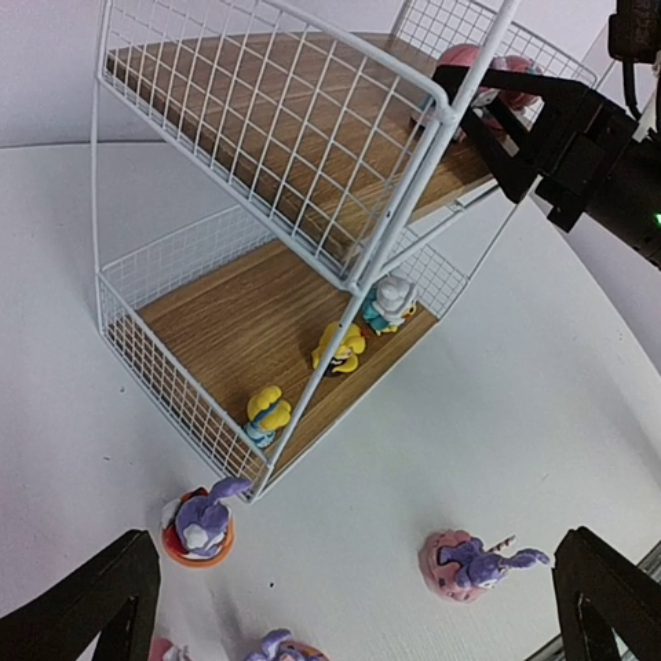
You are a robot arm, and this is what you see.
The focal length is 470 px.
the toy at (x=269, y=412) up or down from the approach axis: down
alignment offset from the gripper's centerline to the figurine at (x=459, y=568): right 7.9 cm / down 22.7 cm
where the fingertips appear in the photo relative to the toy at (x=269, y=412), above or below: below
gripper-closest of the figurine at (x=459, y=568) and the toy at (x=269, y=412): toy
